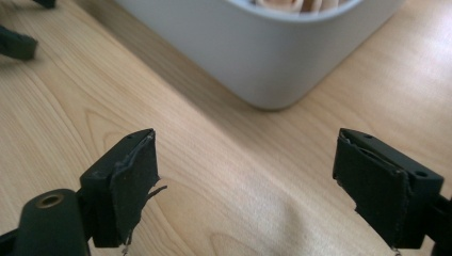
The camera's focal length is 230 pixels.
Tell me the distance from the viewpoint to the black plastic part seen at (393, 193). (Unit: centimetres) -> 7.9 centimetres.
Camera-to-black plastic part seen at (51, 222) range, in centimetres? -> 6.2 centimetres.
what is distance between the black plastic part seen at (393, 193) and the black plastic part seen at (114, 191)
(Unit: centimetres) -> 9.4 centimetres.
